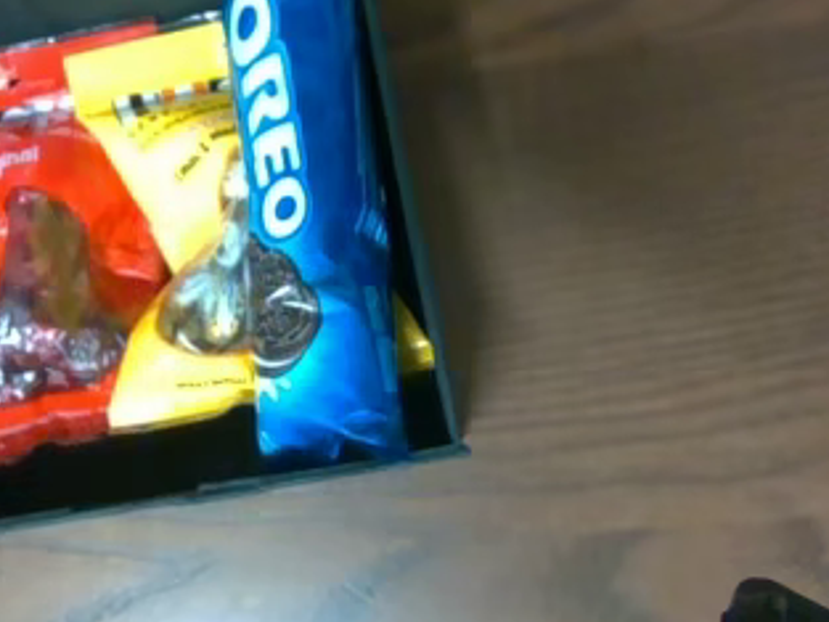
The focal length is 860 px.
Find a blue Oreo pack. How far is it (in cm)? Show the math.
Position in the image: (329, 403)
Endpoints: (248, 176), (377, 165)
Apparent size = √((377 - 248)² + (176 - 165)²) = 129 px
True size ≈ 3.9 cm
Depth = focal length × true size / apparent size = 860 × 3.9 / 129 = 26.0 cm
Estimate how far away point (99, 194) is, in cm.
31.3
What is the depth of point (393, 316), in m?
0.269
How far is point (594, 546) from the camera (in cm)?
30.7
